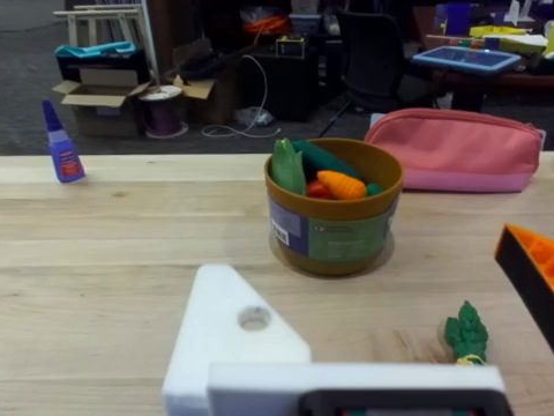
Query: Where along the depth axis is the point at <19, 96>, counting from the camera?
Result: 4.16 metres.
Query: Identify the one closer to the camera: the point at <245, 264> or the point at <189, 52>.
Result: The point at <245, 264>.
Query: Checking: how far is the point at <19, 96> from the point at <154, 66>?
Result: 1.69 metres.
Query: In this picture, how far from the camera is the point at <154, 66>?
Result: 3.35 metres.
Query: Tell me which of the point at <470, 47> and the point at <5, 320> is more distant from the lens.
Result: The point at <470, 47>.
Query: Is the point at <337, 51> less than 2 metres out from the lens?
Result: No.
